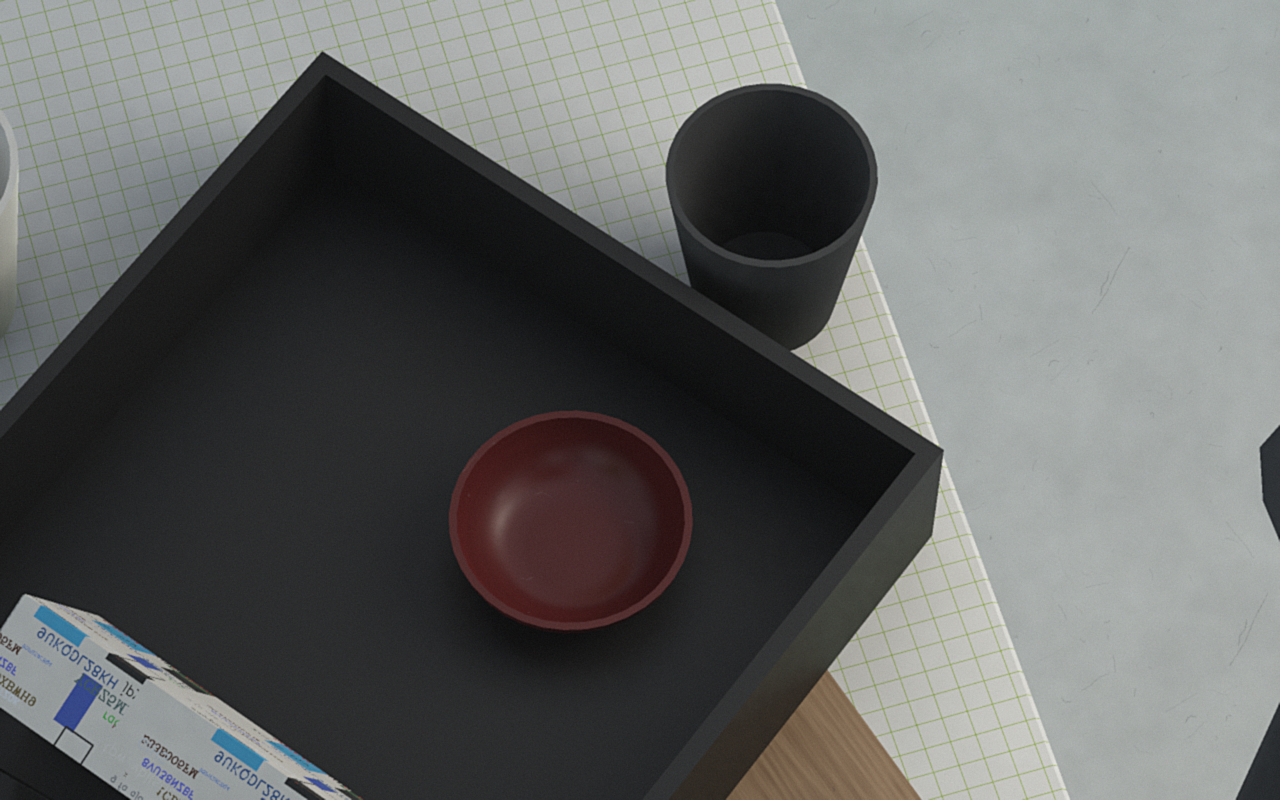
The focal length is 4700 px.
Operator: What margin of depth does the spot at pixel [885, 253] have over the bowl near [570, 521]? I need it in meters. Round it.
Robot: Depth difference is 1.0 metres.
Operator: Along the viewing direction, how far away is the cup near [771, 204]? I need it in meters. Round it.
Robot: The camera is 1.9 metres from the cup near [771, 204].
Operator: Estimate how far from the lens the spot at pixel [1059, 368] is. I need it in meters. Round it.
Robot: That's 2.8 metres.
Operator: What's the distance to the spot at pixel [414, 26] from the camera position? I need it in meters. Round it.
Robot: 2.0 metres from the camera.
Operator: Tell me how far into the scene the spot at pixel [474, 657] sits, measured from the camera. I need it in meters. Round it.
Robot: I'd estimate 1.8 metres.
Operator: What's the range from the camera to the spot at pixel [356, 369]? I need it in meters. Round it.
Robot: Looks like 1.9 metres.
